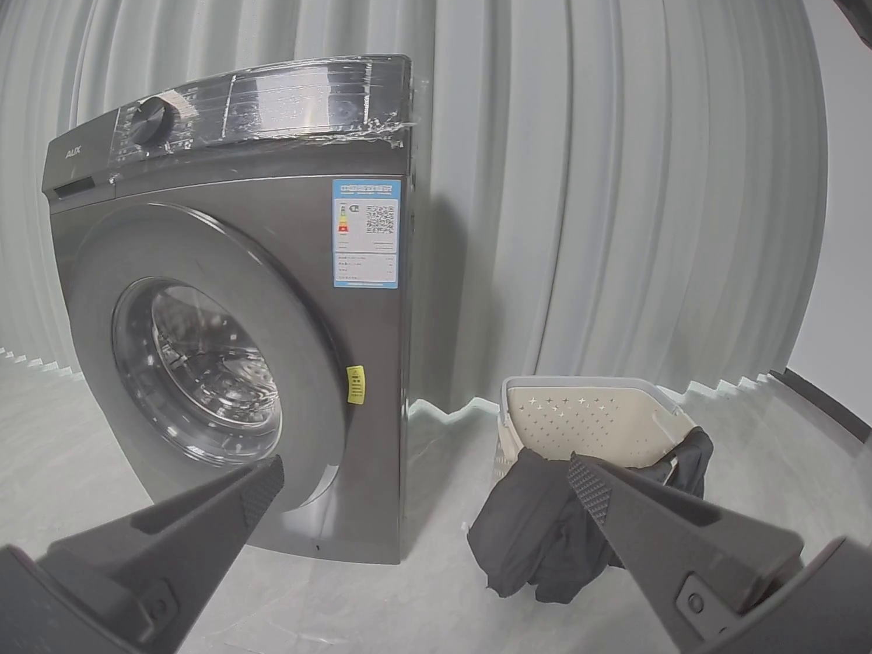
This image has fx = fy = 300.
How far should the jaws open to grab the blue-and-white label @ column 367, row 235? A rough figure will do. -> 0.07 m or so.
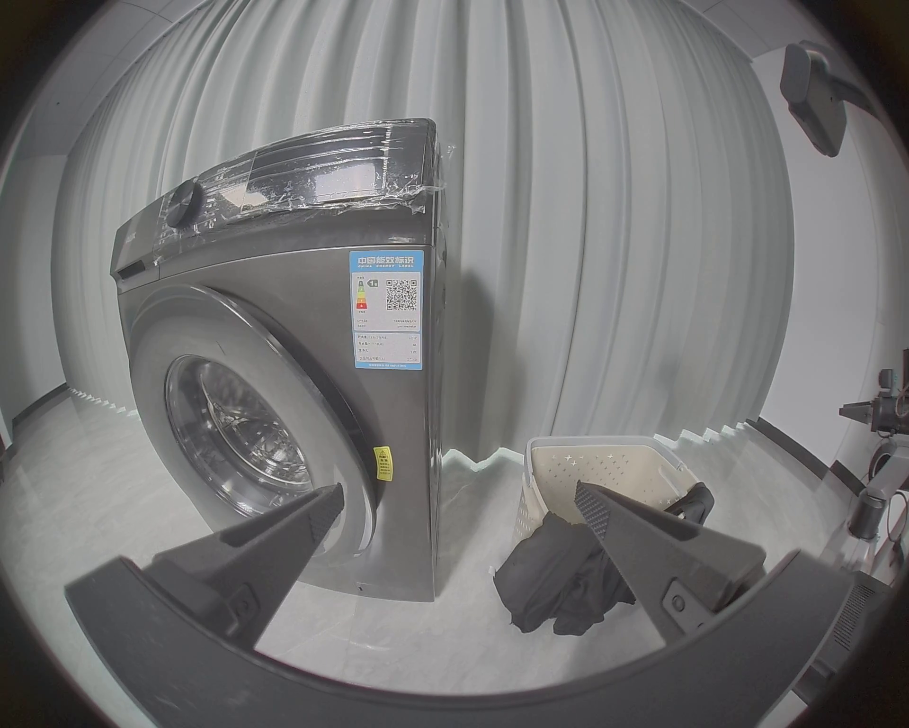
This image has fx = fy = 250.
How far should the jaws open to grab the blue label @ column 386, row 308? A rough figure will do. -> 0.07 m or so.
